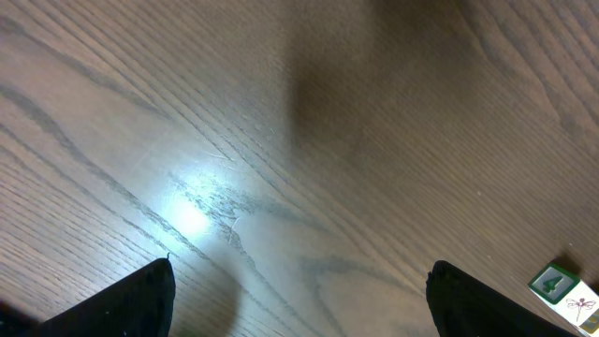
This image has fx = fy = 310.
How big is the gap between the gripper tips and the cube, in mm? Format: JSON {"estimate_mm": 267}
